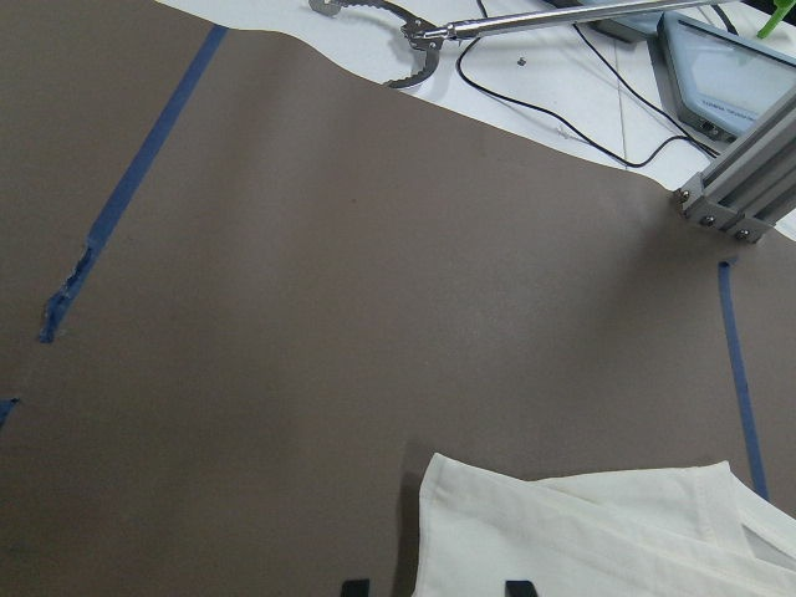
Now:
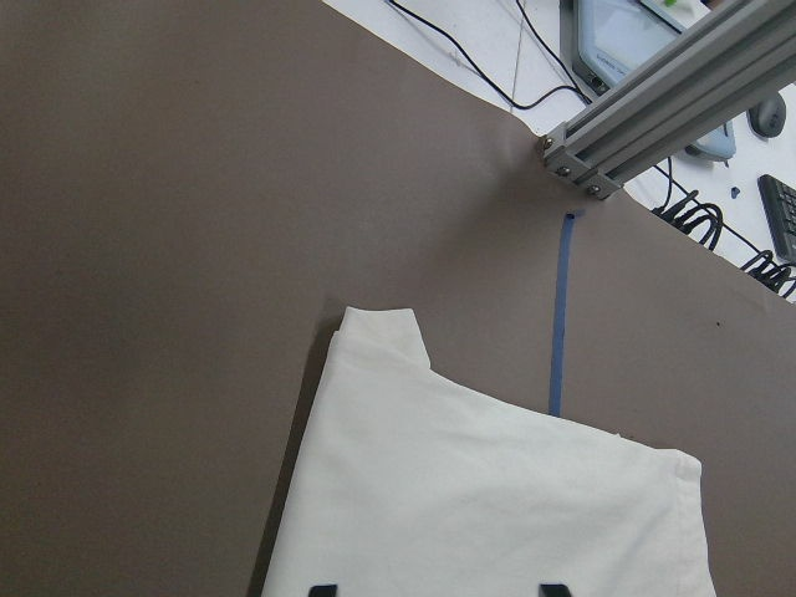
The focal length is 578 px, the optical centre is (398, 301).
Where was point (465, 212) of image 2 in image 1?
[616, 277]
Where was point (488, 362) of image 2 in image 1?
[674, 428]
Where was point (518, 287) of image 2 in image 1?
[687, 346]
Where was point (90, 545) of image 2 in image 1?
out of view
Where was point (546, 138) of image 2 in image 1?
[681, 191]
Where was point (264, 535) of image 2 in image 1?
out of view
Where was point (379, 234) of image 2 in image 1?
[538, 312]
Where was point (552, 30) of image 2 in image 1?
[650, 86]
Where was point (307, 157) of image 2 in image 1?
[458, 250]
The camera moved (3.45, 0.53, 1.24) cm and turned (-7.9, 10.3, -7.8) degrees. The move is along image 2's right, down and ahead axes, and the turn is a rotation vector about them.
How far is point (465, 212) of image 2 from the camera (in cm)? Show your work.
Same point in image 1: (616, 277)
Lens distortion: small
With the camera's turn undone = (616, 277) rotated by (7.9, -10.3, 7.8) degrees = (512, 221)
Disparity in x = 512 − 465 = 47 px
Pixels from centre = 512 − 398 = 114 px
Depth = (focal length × move right − pixels from centre × move ahead) / disparity = (578 × 3.45 − 114 × 1.24) / 47 = (1994.1 − 141.36) / 47 = 1852.74 / 47 = 39.4 cm
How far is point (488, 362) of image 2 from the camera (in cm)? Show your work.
Same point in image 1: (674, 428)
Lens distortion: small
With the camera's turn undone = (674, 428) rotated by (7.9, -10.3, 7.8) degrees = (538, 368)
Disparity in x = 538 − 488 = 50 px
Pixels from centre = 538 − 398 = 140 px
Depth = (focal length × move right − pixels from centre × move ahead) / disparity = (578 × 3.45 − 140 × 1.24) / 50 = (1994.1 − 173.6) / 50 = 1820.5 / 50 = 36.4 cm
